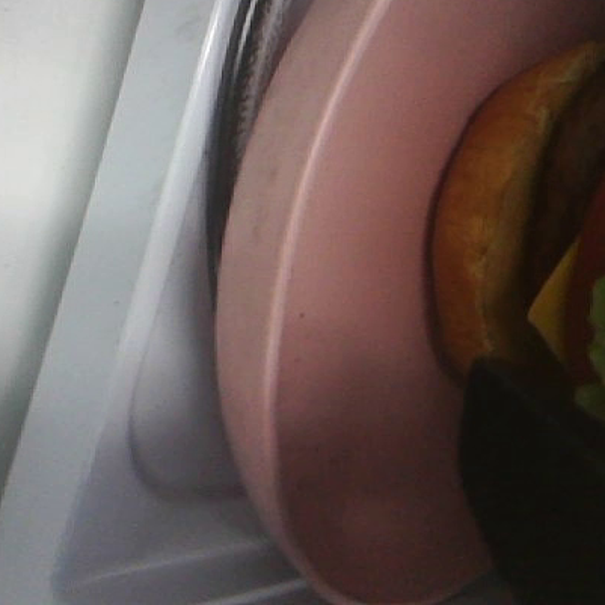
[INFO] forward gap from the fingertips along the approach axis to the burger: 7.6 cm.
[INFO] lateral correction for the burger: Right by 9.6 cm.
